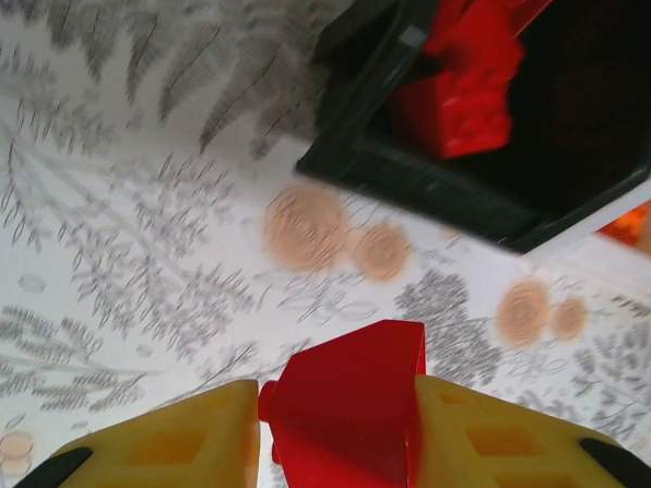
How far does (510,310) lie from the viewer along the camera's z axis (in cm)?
24.7

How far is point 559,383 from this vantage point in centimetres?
27.2

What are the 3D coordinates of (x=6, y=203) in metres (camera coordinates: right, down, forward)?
(-0.111, -0.014, 0.147)

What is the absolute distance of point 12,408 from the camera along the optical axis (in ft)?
0.510

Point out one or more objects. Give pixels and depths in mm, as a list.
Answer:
- red brick (350, 427): 82 mm

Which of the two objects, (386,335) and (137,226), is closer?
(386,335)

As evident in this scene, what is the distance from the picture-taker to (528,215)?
18.3cm

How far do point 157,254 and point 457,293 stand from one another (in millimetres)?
152

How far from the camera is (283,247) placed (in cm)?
18.8

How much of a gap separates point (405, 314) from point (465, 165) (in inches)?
3.16

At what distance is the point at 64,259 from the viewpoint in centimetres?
15.6

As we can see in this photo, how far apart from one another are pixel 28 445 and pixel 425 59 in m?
0.219

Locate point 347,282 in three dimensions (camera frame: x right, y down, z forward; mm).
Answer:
(11, 18, 203)

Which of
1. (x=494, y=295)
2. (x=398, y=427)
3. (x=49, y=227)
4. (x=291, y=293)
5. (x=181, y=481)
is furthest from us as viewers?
(x=494, y=295)

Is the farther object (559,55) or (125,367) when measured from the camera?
(559,55)

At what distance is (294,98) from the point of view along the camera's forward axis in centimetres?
18.2

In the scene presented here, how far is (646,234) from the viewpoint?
9.97 inches

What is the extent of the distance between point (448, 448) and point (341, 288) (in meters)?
0.138
